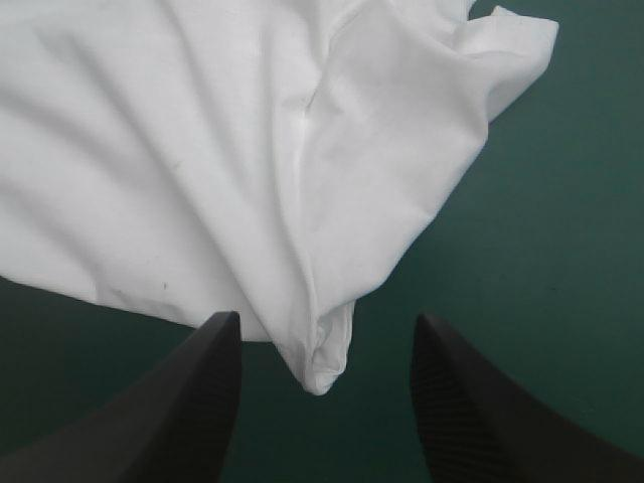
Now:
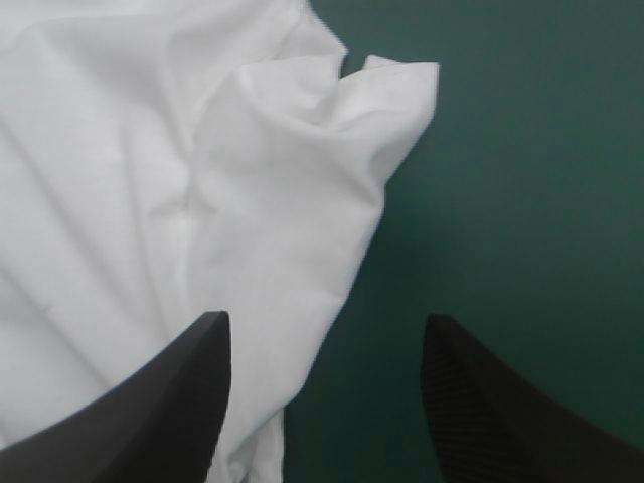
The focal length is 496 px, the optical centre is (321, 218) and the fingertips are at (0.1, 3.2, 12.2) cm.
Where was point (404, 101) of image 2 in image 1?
[525, 47]
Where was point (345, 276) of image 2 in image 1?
[438, 195]
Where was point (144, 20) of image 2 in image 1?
out of view
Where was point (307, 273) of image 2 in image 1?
[405, 186]
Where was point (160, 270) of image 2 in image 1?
[283, 153]
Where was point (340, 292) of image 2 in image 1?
[430, 209]
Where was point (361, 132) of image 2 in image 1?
[487, 64]
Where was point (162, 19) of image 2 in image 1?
out of view
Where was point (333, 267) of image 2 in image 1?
[429, 185]
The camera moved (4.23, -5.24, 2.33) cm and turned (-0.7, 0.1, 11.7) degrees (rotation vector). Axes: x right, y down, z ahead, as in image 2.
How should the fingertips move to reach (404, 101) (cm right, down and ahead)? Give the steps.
Same point in image 1: (525, 47)
Lens distortion: small
Corrected for the turn = (525, 47) rotated by (0.7, -0.1, -11.7) degrees = (485, 2)
Parallax in y = 2 - 101 = -99 px
Pixels from centre = 2 - 218 = -216 px
Depth = (focal length × move down - pixels from centre × move ahead) / parallax = (496 × (-5.24) - (-216) × 2.33) / (-99) = (-2599.04 - (-503.28)) / (-99) = -2095.76 / (-99) = 21.2 cm
Right of the camera = (x - centre x) × depth / focal length = (404 - 321) × 21.2 / 496 = 3.5 cm
Down from the camera = (y - centre y) × depth / focal length = (101 - 218) × 21.2 / 496 = -5.0 cm
Offset = (right, down, depth) - fingertips = (3.5, -5.0, 21.2) - (0.1, 3.2, 12.2) = (3.4, -8.2, 9.0) cm
Between the fingers? no
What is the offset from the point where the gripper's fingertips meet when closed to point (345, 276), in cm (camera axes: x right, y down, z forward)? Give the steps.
Same point in image 1: (438, 195)
Lens distortion: small
Corrected for the turn = (438, 195) rotated by (0.7, -0.1, -11.7) degrees = (429, 166)
Parallax in y = 166 - 276 = -110 px
Pixels from centre = 166 - 218 = -52 px
Depth = (focal length × move down - pixels from centre × move ahead) / parallax = (496 × (-5.24) - (-52) × 2.33) / (-110) = (-2599.04 - (-121.16)) / (-110) = -2477.88 / (-110) = 22.5 cm
Right of the camera = (x - centre x) × depth / focal length = (345 - 321) × 22.5 / 496 = 1.1 cm
Down from the camera = (y - centre y) × depth / focal length = (276 - 218) × 22.5 / 496 = 2.6 cm
Offset = (right, down, depth) - fingertips = (1.1, 2.6, 22.5) - (0.1, 3.2, 12.2) = (1.0, -0.6, 10.3) cm
Between the fingers? no
